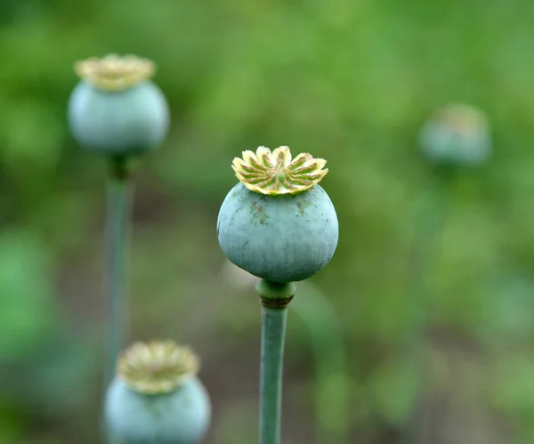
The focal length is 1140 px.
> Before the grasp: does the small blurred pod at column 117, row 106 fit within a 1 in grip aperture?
no
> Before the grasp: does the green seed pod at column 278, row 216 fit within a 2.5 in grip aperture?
yes
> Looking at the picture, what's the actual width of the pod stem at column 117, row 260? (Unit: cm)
roughly 0.9 cm
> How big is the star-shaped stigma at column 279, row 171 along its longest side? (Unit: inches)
roughly 1.1 in
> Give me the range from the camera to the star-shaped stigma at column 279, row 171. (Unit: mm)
roughly 343 mm
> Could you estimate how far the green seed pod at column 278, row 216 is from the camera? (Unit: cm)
roughly 33.9 cm
